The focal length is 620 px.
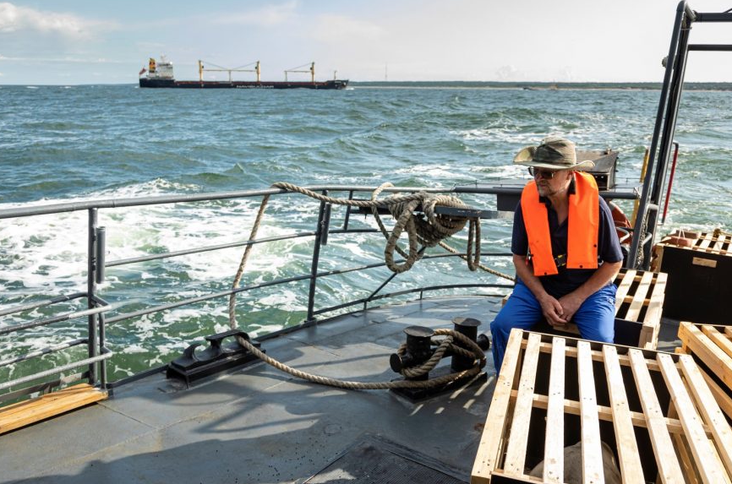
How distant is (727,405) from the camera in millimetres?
2546

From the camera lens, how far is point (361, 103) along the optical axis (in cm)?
5522

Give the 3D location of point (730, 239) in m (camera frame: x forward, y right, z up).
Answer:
(6.03, 3.52, 0.02)

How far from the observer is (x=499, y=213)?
380 cm

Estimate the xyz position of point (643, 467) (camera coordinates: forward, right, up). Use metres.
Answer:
(2.61, 1.16, -0.94)

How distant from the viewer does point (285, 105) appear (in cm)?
5700

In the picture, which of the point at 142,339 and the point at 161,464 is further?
the point at 142,339

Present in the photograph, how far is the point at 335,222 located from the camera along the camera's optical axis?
1497 cm

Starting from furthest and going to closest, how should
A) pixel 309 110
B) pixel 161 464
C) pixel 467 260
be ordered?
pixel 309 110
pixel 467 260
pixel 161 464

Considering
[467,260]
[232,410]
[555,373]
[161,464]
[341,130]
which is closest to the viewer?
[555,373]

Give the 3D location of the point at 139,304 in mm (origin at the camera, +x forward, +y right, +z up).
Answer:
(9282, -3399, -937)

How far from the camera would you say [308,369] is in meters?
4.13

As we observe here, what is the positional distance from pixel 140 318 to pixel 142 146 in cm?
2129

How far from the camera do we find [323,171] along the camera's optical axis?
74.2 ft

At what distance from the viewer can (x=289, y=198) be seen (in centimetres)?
1691

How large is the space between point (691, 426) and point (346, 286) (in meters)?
8.93

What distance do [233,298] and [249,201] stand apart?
12.3 m

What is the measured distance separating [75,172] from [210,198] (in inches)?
815

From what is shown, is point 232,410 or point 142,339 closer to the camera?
point 232,410

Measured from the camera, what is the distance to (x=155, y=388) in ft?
12.1

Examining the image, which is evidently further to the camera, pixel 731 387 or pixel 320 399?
pixel 320 399

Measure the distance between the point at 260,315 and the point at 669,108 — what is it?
6.24m

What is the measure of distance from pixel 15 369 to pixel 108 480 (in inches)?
213
